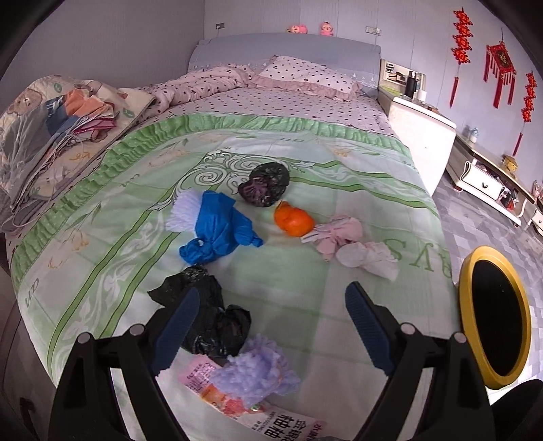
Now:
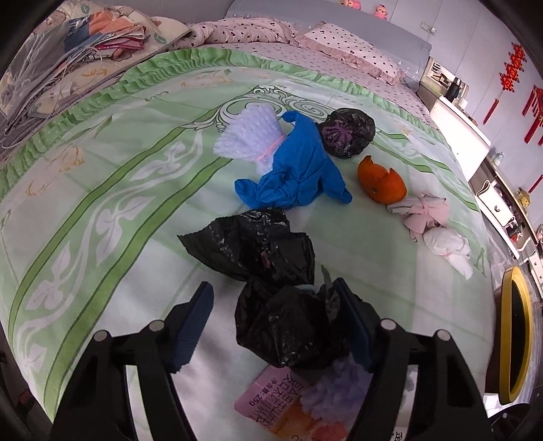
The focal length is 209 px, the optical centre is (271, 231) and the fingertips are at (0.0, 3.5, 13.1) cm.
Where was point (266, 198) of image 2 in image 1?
[192, 257]
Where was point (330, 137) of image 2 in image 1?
[249, 194]
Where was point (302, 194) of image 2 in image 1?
[217, 249]
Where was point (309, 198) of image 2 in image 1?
[224, 250]
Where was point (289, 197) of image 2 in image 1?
[207, 254]
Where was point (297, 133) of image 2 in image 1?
[203, 212]
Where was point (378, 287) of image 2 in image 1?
[281, 304]
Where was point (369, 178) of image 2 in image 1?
[279, 220]
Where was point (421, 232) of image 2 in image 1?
[332, 252]
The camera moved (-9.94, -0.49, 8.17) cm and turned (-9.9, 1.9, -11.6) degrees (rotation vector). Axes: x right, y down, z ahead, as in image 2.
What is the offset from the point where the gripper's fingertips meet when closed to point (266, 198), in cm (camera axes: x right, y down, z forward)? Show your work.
Same point in image 1: (192, 257)
Lens distortion: too large to triangulate
Estimated depth ≈ 15.3 cm
Right of the camera = (x − centre x) × depth ÷ focal length = (266 − 271) × 15.3 ÷ 209 = -0.4 cm
Down from the camera = (y − centre y) × depth ÷ focal length = (198 − 231) × 15.3 ÷ 209 = -2.4 cm
Offset = (right, down, depth) − fingertips = (-0.4, -2.4, 15.3) − (0.0, 3.5, 13.1) = (-0.4, -5.9, 2.2) cm
Between the fingers? no
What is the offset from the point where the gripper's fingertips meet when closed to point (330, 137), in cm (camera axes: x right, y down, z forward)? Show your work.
Same point in image 1: (249, 194)
Lens distortion: too large to triangulate
Estimated depth ≈ 23.1 cm
Right of the camera ≈ 7.3 cm
Down from the camera ≈ -11.6 cm
Offset = (right, down, depth) − fingertips = (7.3, -11.6, 23.1) − (0.0, 3.5, 13.1) = (7.3, -15.1, 10.0) cm
Between the fingers? no
